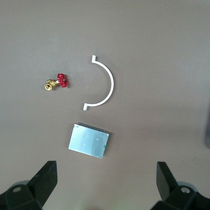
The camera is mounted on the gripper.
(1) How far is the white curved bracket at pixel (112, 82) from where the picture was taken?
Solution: 60.8cm
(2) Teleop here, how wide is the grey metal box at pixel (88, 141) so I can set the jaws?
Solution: 13.2cm
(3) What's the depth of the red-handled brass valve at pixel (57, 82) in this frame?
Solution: 59.6cm
